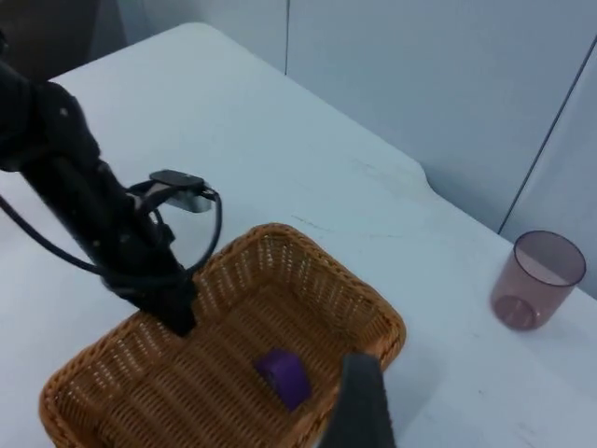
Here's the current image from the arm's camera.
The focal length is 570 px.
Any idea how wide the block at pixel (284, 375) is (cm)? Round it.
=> around 4 centimetres
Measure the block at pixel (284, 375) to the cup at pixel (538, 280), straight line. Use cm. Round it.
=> around 26 centimetres
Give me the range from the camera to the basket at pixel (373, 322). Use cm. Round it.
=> around 57 centimetres
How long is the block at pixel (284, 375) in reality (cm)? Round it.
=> around 6 centimetres
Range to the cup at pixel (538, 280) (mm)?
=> around 556 millimetres
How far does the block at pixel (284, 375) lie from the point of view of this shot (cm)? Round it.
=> around 53 centimetres
